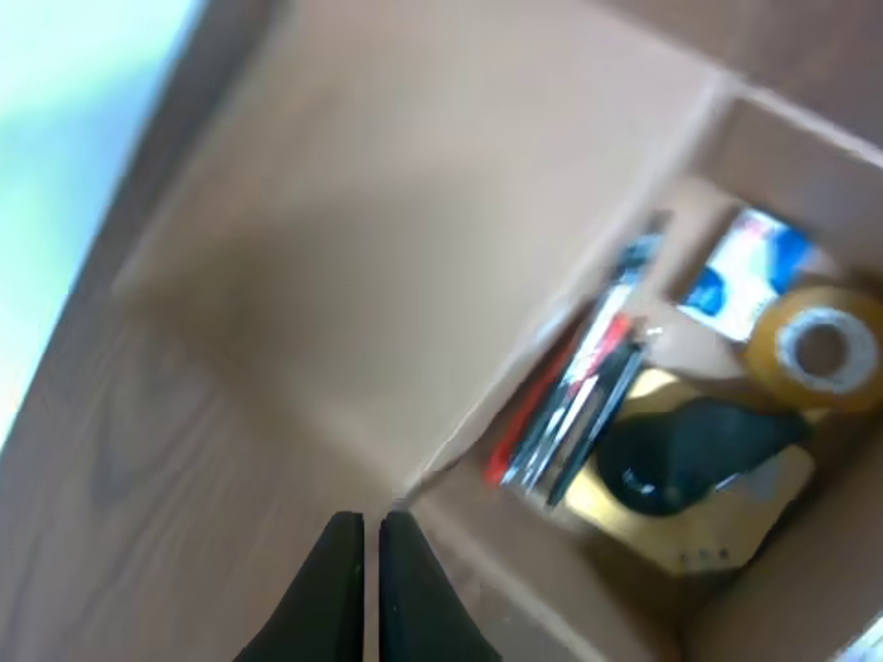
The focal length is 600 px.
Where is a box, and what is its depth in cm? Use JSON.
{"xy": [455, 140], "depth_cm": 22.8}
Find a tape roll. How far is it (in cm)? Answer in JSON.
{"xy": [826, 348], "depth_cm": 25.7}
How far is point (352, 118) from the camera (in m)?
0.243
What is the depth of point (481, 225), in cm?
22.5
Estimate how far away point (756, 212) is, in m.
0.264
